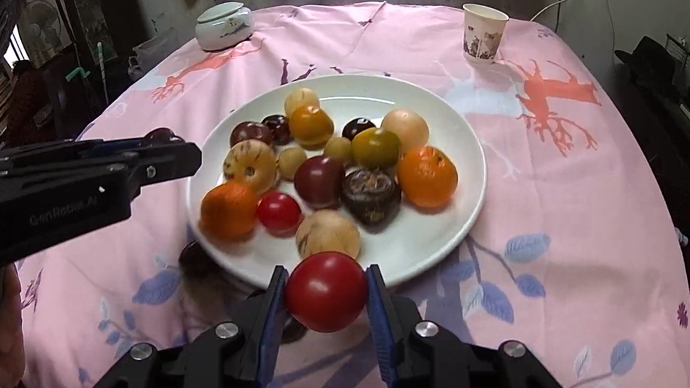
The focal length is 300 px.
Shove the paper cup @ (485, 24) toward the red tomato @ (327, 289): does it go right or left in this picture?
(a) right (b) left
b
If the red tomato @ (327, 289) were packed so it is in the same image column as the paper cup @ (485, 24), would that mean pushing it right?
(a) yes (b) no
a
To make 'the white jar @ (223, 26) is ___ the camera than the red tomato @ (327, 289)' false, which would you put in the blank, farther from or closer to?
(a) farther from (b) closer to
b
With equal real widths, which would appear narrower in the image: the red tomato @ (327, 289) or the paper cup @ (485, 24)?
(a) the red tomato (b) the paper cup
b
